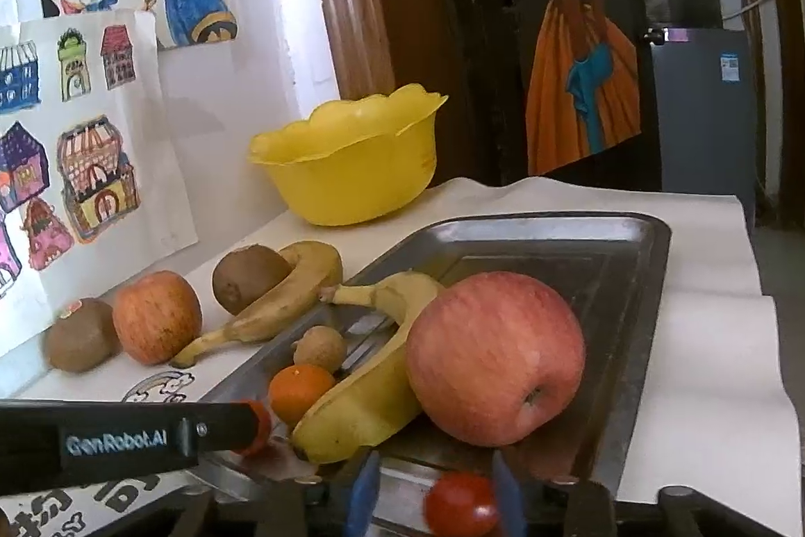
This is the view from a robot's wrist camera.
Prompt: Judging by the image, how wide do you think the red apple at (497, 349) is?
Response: 6.6cm

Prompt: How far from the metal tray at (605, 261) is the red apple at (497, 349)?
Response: 18.9cm

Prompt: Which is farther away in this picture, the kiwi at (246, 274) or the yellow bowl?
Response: the yellow bowl

